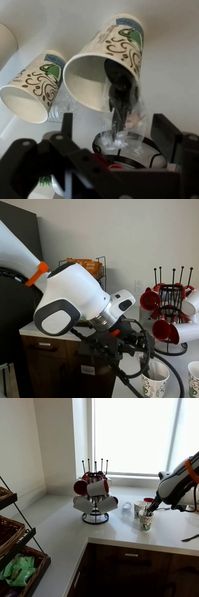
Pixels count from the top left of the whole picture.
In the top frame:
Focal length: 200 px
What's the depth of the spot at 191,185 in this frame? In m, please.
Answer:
Approximately 0.080 meters.
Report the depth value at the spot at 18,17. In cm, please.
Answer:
Approximately 32.8 centimeters.
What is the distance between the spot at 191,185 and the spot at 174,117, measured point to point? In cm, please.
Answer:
Approximately 32.8 centimeters.
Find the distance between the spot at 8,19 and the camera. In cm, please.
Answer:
Approximately 33.7 centimeters.
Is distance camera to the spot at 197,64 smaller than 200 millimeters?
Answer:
Nope.
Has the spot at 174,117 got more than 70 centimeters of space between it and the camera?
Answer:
Nope.
